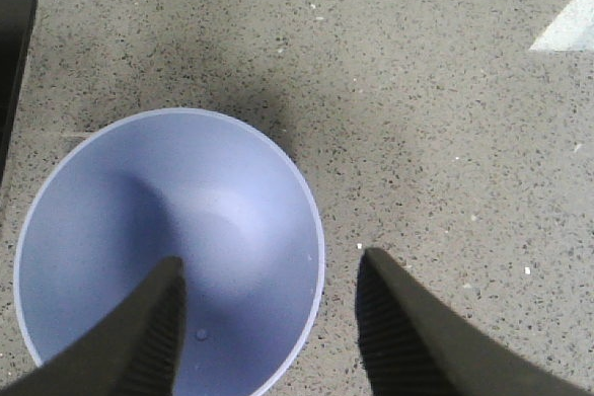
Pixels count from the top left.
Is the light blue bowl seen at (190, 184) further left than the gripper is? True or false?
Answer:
true
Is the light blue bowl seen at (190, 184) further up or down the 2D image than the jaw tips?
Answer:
up
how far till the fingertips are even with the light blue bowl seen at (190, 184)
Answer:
about 6.8 in
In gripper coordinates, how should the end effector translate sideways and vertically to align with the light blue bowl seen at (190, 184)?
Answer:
1.9 in left and 2.0 in down
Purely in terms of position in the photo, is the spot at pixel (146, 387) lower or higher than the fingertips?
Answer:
lower
